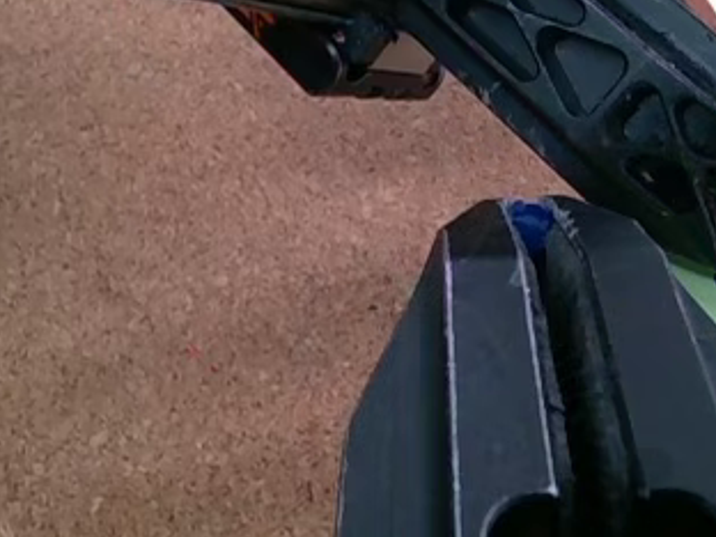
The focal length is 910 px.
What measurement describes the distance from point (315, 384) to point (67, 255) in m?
0.06

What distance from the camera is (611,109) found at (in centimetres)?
11.9

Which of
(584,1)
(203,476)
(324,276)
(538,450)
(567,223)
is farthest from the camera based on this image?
(324,276)

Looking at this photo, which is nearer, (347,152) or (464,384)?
(464,384)

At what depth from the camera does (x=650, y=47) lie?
0.12 m

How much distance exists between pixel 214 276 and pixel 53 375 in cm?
4.1

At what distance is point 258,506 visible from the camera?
0.625 feet

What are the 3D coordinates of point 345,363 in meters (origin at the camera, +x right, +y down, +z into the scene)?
(-0.002, 0.021, 0.211)

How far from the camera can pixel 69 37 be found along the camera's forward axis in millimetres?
249

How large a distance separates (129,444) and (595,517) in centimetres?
14.5

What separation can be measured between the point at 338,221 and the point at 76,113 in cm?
7.3

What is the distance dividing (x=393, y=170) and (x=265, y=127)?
0.120ft

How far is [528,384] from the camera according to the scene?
0.07 metres

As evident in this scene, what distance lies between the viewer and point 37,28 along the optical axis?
0.25m

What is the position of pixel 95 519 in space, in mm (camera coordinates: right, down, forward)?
(-50, 48, 184)

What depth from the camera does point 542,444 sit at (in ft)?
0.20

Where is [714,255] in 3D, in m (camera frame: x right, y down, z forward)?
(0.047, -0.002, 0.118)

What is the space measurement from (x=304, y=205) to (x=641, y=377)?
17.2cm

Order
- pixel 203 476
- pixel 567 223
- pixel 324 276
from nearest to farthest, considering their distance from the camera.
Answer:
pixel 567 223
pixel 203 476
pixel 324 276

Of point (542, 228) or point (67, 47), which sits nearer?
point (542, 228)

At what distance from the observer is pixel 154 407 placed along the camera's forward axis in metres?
0.20

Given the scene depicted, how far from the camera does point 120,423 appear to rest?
7.68 inches
